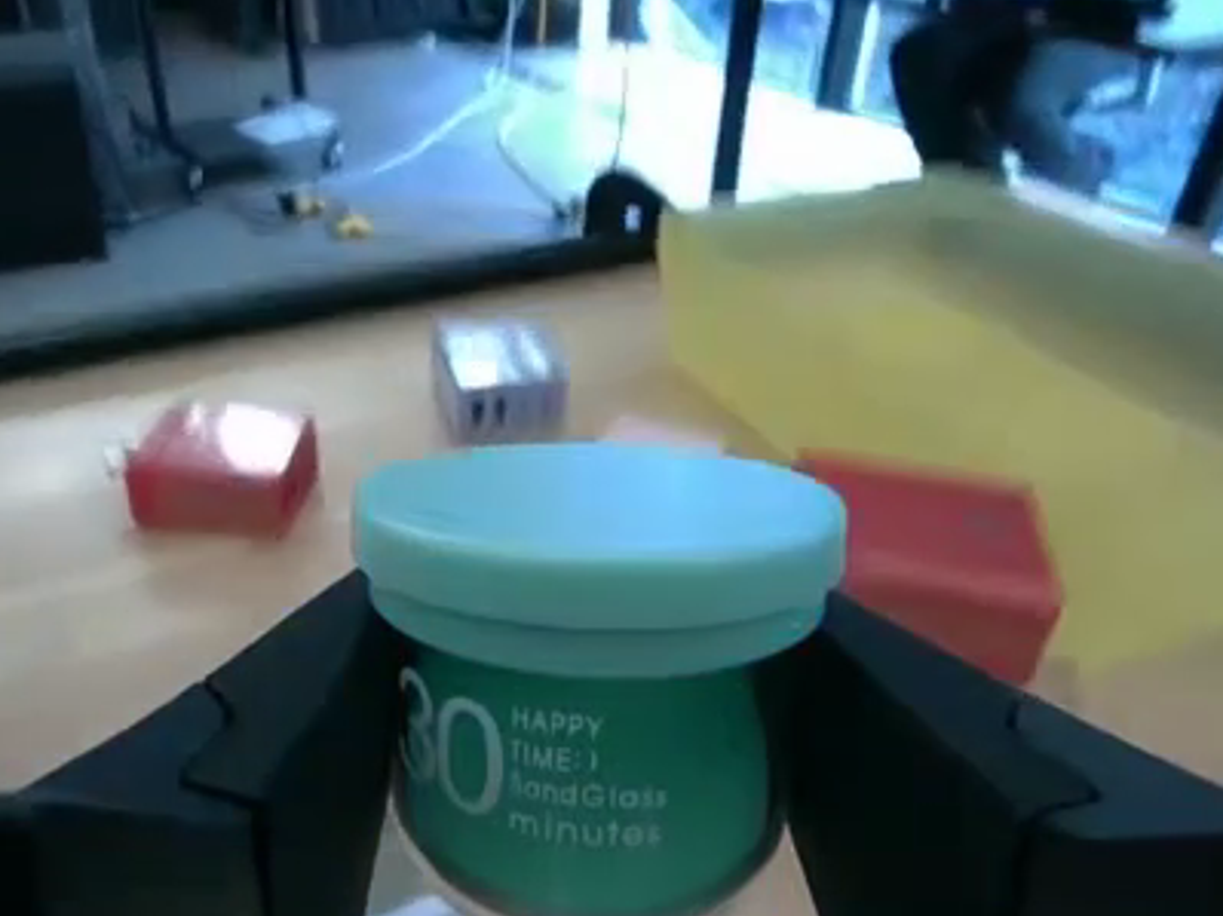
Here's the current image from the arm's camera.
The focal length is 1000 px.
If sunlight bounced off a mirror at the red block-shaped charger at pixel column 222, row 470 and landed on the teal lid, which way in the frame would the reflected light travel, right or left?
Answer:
right
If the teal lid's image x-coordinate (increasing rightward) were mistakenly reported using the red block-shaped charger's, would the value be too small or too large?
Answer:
too small
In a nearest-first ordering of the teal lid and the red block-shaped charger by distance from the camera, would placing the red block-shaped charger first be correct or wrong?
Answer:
wrong
